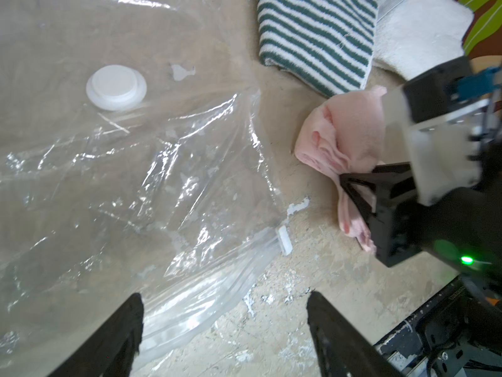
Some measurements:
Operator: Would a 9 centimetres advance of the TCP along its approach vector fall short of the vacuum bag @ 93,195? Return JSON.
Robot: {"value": true}
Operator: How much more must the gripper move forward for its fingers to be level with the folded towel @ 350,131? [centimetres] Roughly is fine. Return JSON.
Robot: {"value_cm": 18}
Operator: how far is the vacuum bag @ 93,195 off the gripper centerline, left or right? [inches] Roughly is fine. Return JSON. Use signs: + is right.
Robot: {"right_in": -5}
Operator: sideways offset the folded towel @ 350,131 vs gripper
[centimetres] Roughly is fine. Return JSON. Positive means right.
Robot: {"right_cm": 14}
